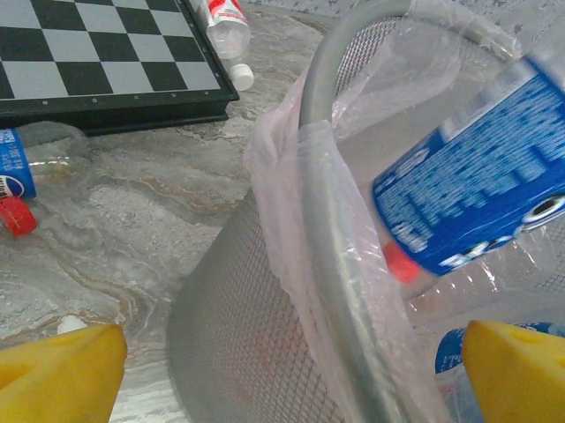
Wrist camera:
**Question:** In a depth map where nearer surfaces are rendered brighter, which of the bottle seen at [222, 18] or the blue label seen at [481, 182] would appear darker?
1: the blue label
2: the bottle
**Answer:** 2

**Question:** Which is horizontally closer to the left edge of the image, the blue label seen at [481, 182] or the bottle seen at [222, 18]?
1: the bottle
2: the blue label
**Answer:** 1

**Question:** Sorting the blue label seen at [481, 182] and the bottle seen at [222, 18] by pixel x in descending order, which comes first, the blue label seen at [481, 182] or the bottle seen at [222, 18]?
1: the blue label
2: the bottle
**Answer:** 1

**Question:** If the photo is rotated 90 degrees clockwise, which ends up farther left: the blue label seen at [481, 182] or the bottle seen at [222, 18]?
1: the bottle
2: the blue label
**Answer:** 2

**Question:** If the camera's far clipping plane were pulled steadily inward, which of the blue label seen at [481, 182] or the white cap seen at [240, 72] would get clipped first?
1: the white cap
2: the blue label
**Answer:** 1

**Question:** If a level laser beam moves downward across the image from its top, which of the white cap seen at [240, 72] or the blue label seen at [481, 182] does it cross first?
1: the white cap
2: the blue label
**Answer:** 1

